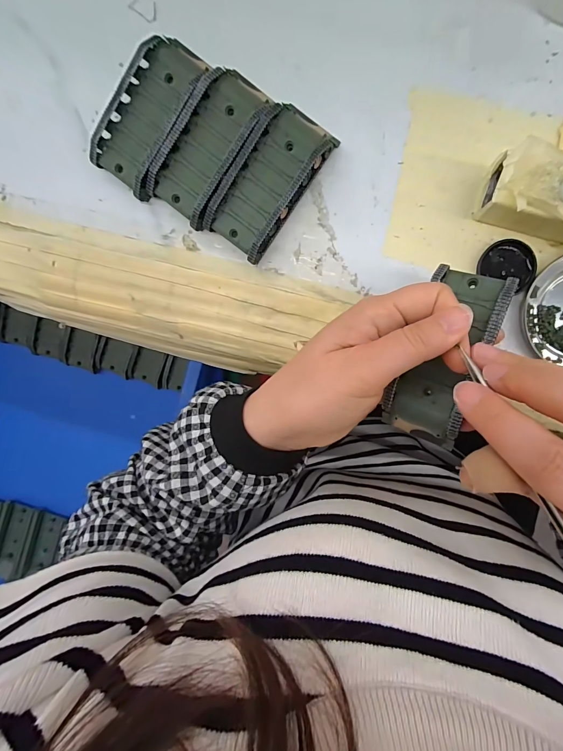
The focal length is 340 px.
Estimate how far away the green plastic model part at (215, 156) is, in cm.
22.4
